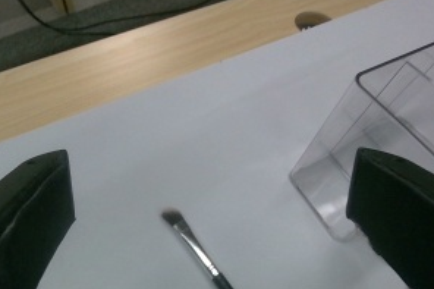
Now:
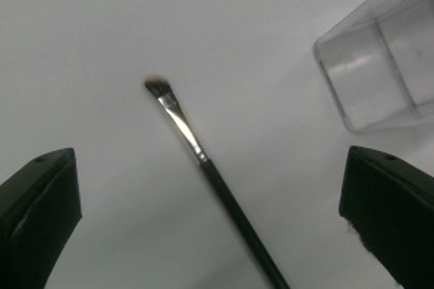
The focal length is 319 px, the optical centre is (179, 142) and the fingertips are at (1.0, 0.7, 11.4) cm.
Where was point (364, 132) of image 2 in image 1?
[348, 240]
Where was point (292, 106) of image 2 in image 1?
[283, 223]
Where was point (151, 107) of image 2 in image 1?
[168, 234]
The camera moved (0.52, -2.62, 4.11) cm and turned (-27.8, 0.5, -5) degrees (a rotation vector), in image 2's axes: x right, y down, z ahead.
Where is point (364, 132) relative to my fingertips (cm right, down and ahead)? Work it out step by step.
In image 1: (348, 240)
Lens distortion: small
Corrected for the turn = (348, 240) rotated by (27.8, -0.5, 5) degrees = (336, 95)
Parallax in y = 95 - 132 = -37 px
Pixels from centre = 95 - 142 = -47 px
Depth = (focal length × move down - pixels from centre × move ahead) / parallax = (319 × (-2.62) - (-47) × 4.11) / (-37) = (-835.78 - (-193.17)) / (-37) = -642.61 / (-37) = 17.4 cm
Right of the camera = (x - centre x) × depth / focal length = (364 - 179) × 17.4 / 319 = 10.1 cm
Down from the camera = (y - centre y) × depth / focal length = (132 - 142) × 17.4 / 319 = -0.5 cm
From the fingertips = (right, down, depth) - fingertips = (10.1, -0.5, 17.4) - (1.0, 0.7, 11.4) = (9.1, -1.2, 6.0) cm
Would closing now pinch that exact spot? no
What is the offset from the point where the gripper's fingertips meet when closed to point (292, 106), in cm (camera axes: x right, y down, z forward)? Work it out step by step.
In image 1: (283, 223)
Lens distortion: small
Corrected for the turn = (283, 223) rotated by (27.8, -0.5, 5) degrees = (278, 74)
Parallax in y = 74 - 106 = -32 px
Pixels from centre = 74 - 142 = -68 px
Depth = (focal length × move down - pixels from centre × move ahead) / parallax = (319 × (-2.62) - (-68) × 4.11) / (-32) = (-835.78 - (-279.48)) / (-32) = -556.3 / (-32) = 17.4 cm
Right of the camera = (x - centre x) × depth / focal length = (292 - 179) × 17.4 / 319 = 6.2 cm
Down from the camera = (y - centre y) × depth / focal length = (106 - 142) × 17.4 / 319 = -2.0 cm
From the fingertips = (right, down, depth) - fingertips = (6.2, -2.0, 17.4) - (1.0, 0.7, 11.4) = (5.2, -2.7, 6.0) cm
Would closing now pinch that exact spot? no
